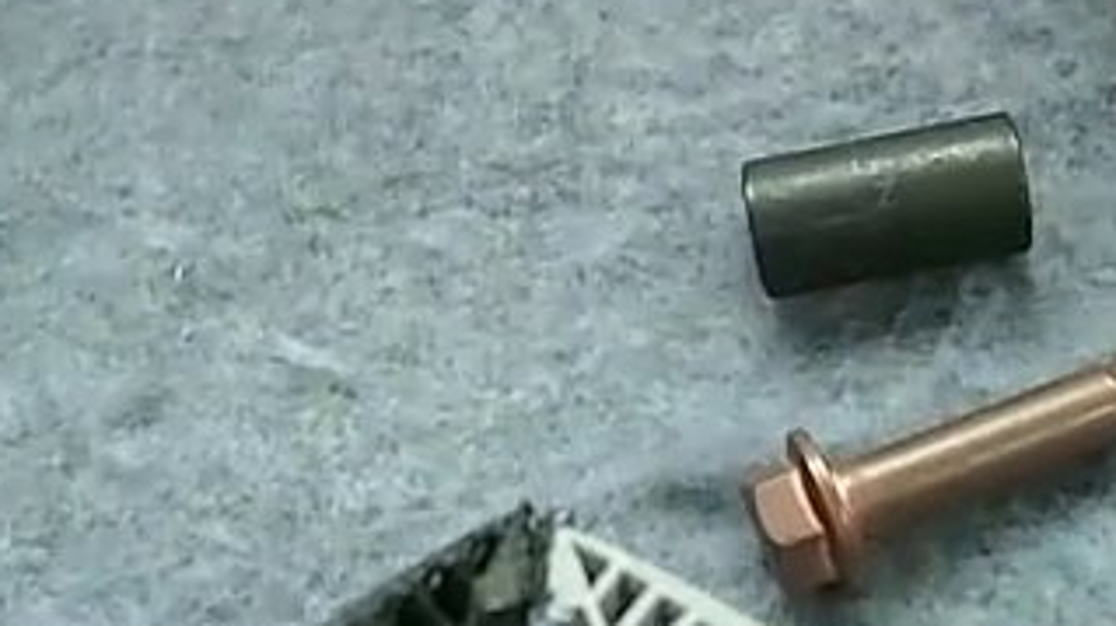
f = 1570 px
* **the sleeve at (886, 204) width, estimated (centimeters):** 1.8
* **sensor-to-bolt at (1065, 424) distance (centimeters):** 18.4
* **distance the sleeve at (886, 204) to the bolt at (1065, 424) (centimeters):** 3.4
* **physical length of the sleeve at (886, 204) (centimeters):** 3.4
